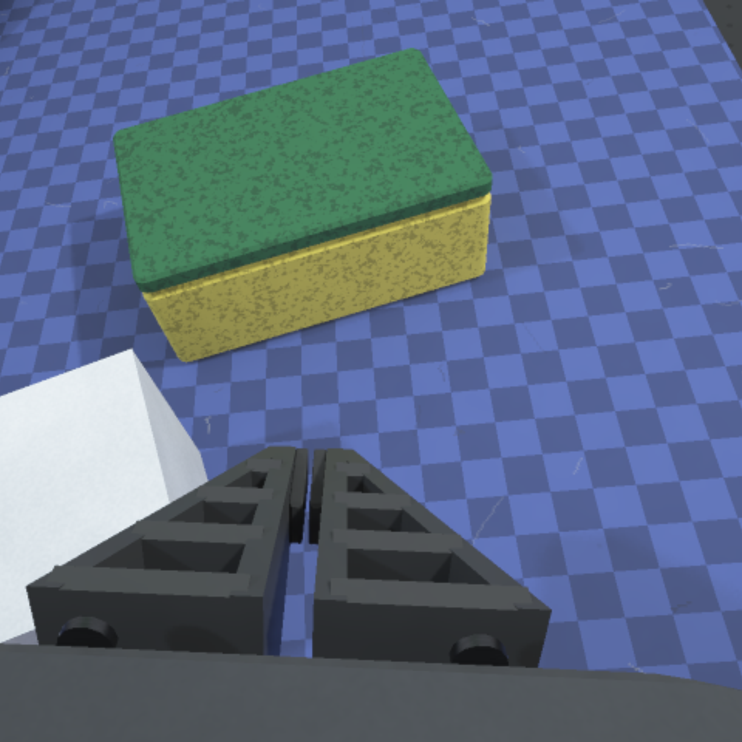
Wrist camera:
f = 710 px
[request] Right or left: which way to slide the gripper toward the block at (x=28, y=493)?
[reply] left
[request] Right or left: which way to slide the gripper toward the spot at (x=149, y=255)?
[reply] left
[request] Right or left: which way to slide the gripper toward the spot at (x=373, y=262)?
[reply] right
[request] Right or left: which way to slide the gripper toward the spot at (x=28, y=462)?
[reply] left
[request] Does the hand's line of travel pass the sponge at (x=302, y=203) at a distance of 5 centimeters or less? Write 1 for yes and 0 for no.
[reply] 1
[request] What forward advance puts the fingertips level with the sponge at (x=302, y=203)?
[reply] 9 centimeters
